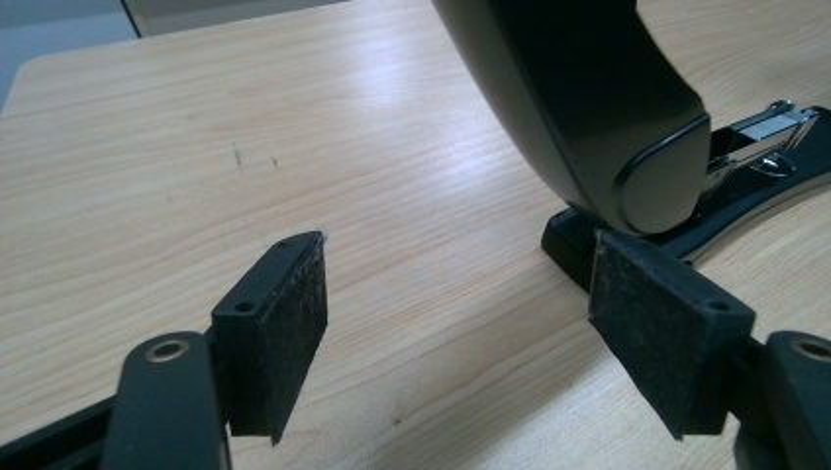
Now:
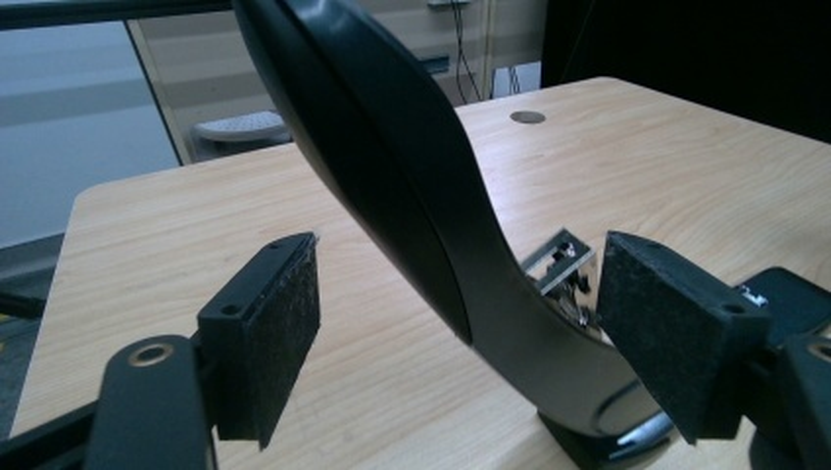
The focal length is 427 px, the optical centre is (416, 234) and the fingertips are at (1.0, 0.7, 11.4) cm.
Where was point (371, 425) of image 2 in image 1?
[352, 258]
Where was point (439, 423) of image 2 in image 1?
[428, 256]
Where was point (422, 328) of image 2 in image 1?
[413, 170]
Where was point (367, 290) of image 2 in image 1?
[349, 140]
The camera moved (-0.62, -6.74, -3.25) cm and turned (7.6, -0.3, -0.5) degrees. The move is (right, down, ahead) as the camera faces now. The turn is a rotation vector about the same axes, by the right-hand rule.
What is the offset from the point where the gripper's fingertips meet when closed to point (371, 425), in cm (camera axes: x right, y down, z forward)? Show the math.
Same point in image 1: (352, 258)
Lens distortion: small
Corrected for the turn = (352, 258) rotated by (-7.6, 0.3, 0.5) degrees = (353, 315)
Disparity in y = 315 - 425 = -110 px
Pixels from centre = 315 - 234 = 81 px
Depth = (focal length * move down - pixels from centre * move ahead) / disparity = (427 * (-6.74) - 81 * (-3.25)) / (-110) = (-2877.98 - (-263.25)) / (-110) = -2614.73 / (-110) = 23.8 cm
Right of the camera ≈ -2.5 cm
Down from the camera ≈ 10.8 cm
Offset = (right, down, depth) - fingertips = (-2.5, 10.8, 23.8) - (1.0, 0.7, 11.4) = (-3.5, 10.1, 12.4) cm
If I closed now, would that point be between the fingertips? no
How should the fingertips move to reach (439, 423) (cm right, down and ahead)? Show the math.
Same point in image 1: (428, 256)
Lens distortion: small
Corrected for the turn = (428, 256) rotated by (-7.6, 0.3, 0.5) degrees = (430, 314)
Disparity in y = 314 - 423 = -109 px
Pixels from centre = 314 - 234 = 80 px
Depth = (focal length * move down - pixels from centre * move ahead) / disparity = (427 * (-6.74) - 80 * (-3.25)) / (-109) = (-2877.98 - (-260)) / (-109) = -2617.98 / (-109) = 24.0 cm
Right of the camera = (x - centre x) * depth / focal length = (439 - 416) * 24.0 / 427 = 1.3 cm
Down from the camera = (y - centre y) * depth / focal length = (423 - 234) * 24.0 / 427 = 10.6 cm
Offset = (right, down, depth) - fingertips = (1.3, 10.6, 24.0) - (1.0, 0.7, 11.4) = (0.3, 9.9, 12.6) cm
If I closed now, would that point be between the fingertips? no
